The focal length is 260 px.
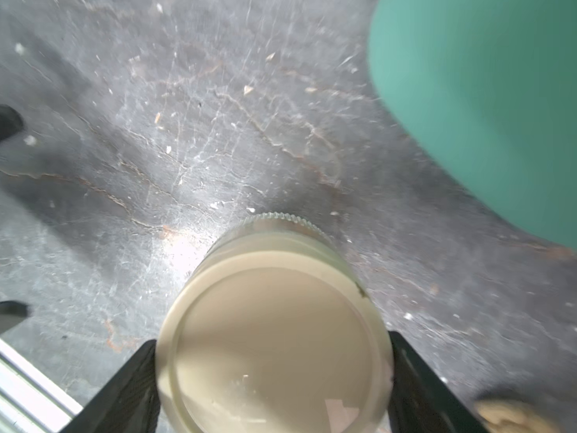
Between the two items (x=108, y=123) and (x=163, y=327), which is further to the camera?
(x=108, y=123)

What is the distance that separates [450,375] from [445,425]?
172 mm

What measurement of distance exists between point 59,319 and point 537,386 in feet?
1.205

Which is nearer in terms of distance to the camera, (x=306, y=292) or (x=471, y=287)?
(x=306, y=292)

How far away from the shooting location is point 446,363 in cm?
20.4

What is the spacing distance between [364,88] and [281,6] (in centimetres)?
7.3

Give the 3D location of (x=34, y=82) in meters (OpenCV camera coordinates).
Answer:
(-0.185, -0.090, 0.172)

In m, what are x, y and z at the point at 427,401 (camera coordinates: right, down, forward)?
(0.036, 0.045, 0.073)

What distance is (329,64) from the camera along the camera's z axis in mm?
171

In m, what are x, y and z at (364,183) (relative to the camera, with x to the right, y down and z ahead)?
(0.051, -0.021, 0.183)

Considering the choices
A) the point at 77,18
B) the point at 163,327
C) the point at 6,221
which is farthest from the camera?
the point at 6,221

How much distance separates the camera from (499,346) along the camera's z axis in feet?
0.662

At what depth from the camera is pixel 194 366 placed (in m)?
0.087

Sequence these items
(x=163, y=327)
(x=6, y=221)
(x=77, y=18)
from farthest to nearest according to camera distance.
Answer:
(x=6, y=221) > (x=77, y=18) > (x=163, y=327)

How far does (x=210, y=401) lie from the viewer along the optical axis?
8.8cm

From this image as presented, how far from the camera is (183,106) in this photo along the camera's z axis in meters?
0.175

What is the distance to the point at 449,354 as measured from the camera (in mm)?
203

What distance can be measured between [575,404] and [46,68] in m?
0.440

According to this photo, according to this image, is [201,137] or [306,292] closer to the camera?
[306,292]

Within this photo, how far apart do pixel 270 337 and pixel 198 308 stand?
26 mm

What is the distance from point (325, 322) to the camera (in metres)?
0.088

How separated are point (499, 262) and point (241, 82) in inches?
8.22

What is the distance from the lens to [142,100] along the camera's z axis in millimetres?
174
